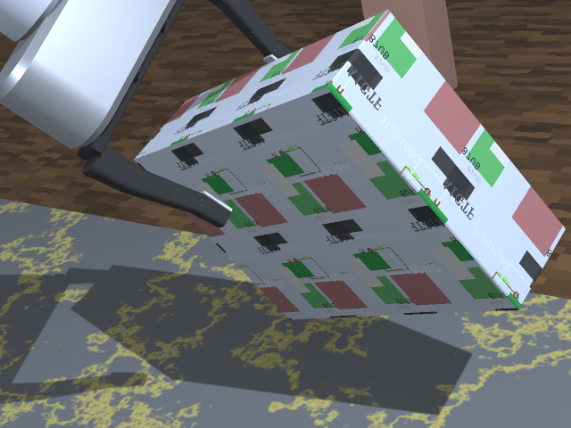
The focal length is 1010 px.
The box at 359,183 is at a depth of 53.5 centimetres.
In this image, the depth of the point at 306,236 is roughly 61.6 centimetres.
The 3D distance between the point at 72,28 and the box at 359,183 comes to 16.8 centimetres.
Comparing the point at 72,28 with the point at 273,296, the object at greater depth is the point at 273,296.
The estimated distance from the point at 304,295 to the point at 306,236 is 7.8 centimetres.
Judging by eye, the point at 450,136 is 52.6 centimetres from the camera.
Out of the point at 153,49 and the point at 304,295, the one further from the camera is the point at 304,295.
The distance from the camera to the point at 406,217 is 53.4 centimetres.
